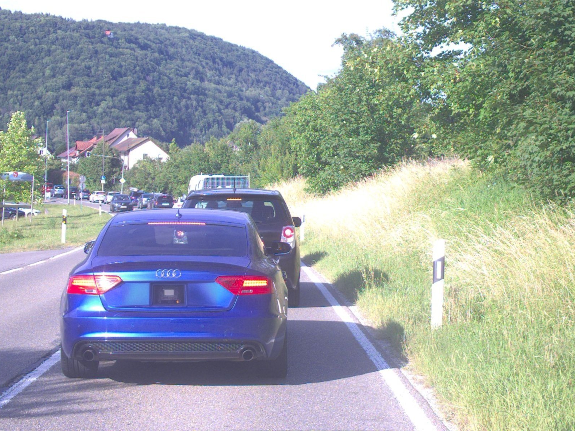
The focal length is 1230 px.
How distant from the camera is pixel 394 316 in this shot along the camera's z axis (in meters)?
14.3

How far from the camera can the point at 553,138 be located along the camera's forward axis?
72.5ft

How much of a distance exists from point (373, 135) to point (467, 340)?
49.3m

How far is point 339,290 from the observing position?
65.3 feet

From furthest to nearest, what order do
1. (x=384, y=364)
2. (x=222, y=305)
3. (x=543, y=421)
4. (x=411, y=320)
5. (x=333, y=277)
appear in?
(x=333, y=277) > (x=411, y=320) > (x=384, y=364) > (x=222, y=305) > (x=543, y=421)

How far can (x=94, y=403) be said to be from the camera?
29.4 feet

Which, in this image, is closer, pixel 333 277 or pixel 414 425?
pixel 414 425

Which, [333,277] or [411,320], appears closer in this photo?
[411,320]

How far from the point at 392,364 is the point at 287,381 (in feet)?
5.01

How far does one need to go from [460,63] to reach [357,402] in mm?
22548

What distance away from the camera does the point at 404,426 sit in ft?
26.7

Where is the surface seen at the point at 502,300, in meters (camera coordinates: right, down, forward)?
(2.36, 0.93, 13.51)

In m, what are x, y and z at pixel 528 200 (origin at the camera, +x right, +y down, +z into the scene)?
(5.06, -0.31, 25.73)

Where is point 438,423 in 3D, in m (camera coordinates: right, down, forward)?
(1.03, 1.40, 8.34)

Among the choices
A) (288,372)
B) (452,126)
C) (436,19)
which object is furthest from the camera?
(452,126)

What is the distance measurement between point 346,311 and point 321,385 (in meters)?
6.37

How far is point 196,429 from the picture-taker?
792cm

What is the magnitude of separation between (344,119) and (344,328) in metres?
46.1

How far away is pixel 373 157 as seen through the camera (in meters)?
60.6

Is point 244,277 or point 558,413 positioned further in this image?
point 244,277

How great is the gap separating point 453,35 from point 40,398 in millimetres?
23041

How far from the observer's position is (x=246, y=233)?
9.33 meters

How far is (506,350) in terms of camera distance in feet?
35.0
